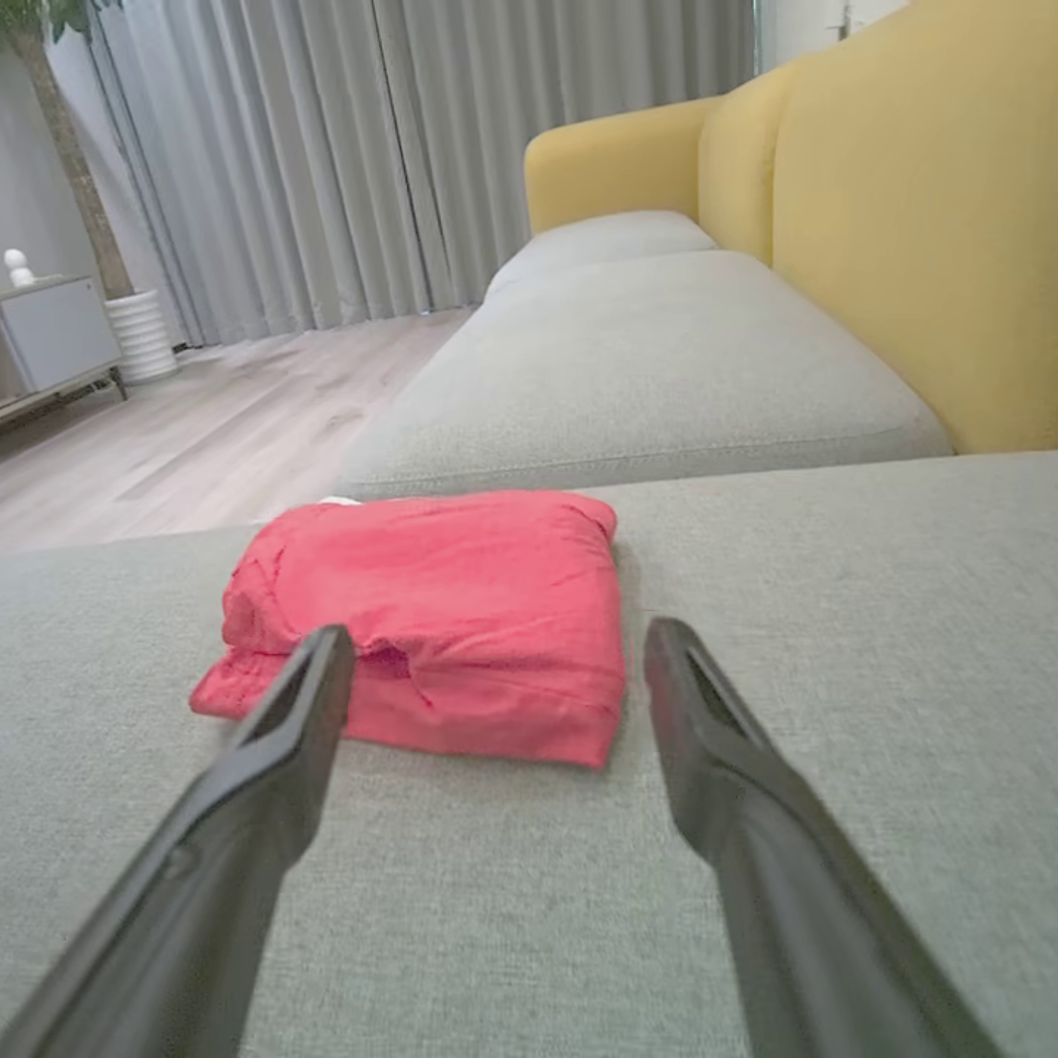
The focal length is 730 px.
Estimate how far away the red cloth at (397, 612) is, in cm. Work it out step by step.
Actual span: about 14.7 cm
Edges: (225, 595), (620, 634)
Apparent span = sqrt((620 - 225)^2 + (634 - 595)^2) = 397 px
Depth = focal length * actual span / apparent span = 730 * 14.7 / 397 = 27.0 cm
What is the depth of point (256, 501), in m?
1.648
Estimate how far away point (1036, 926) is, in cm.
17.4
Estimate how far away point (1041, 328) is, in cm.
51.1
